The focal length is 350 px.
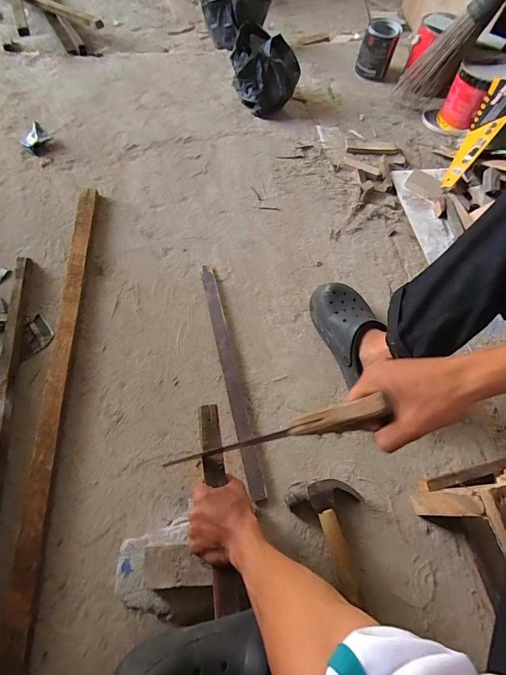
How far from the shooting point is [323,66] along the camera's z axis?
119.8cm

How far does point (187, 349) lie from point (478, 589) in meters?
0.655

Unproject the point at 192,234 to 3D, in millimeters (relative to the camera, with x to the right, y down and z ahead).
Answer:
(-147, -252, 864)

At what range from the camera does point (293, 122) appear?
105.6 cm

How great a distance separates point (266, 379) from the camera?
717 mm

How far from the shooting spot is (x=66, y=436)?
2.158 feet

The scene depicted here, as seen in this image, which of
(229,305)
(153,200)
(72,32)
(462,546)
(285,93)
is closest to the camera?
(462,546)

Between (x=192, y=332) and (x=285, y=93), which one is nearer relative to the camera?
(x=192, y=332)

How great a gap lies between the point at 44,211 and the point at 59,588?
2.631 ft

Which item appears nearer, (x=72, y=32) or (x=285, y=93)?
(x=285, y=93)

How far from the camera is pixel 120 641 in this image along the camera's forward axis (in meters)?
0.533

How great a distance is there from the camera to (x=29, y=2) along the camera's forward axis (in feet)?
3.971

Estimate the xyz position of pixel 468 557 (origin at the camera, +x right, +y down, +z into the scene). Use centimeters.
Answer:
(36.2, 36.9, 59.4)

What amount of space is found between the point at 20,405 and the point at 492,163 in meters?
1.216

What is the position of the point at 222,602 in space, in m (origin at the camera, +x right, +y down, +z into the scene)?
(-0.039, 0.338, 0.451)

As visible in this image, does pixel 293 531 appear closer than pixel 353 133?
Yes

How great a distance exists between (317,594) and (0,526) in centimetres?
56.2

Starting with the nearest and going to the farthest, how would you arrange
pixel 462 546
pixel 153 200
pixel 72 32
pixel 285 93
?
pixel 462 546, pixel 153 200, pixel 285 93, pixel 72 32

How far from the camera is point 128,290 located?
0.788 meters

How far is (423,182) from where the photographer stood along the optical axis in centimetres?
93.8

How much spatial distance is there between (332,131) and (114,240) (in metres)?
0.714

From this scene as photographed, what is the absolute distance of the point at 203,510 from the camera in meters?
0.475

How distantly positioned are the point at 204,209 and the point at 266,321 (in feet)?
1.151
